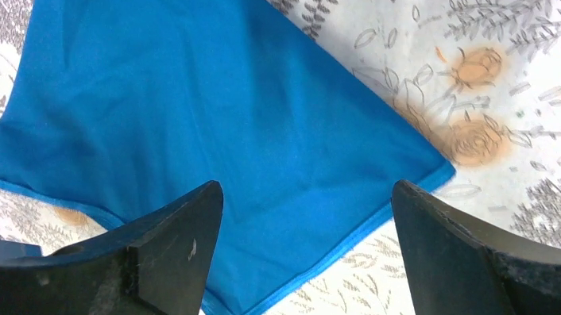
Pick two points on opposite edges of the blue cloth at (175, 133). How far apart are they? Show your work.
True size ≈ 25.6 cm
Opposite edges: (33, 10), (329, 265)
Size in pixels = √((329 − 33)² + (265 − 10)²) = 391 px
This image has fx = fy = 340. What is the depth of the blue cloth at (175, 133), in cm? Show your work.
Depth = focal length × true size / size in pixels = 340 × 25.6 / 391 = 22.3 cm
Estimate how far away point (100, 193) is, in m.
0.277
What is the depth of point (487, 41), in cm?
15.6
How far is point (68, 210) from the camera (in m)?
0.306
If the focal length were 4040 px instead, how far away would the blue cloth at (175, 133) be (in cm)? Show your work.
Depth = focal length × true size / size in pixels = 4040 × 25.6 / 391 = 264.5 cm
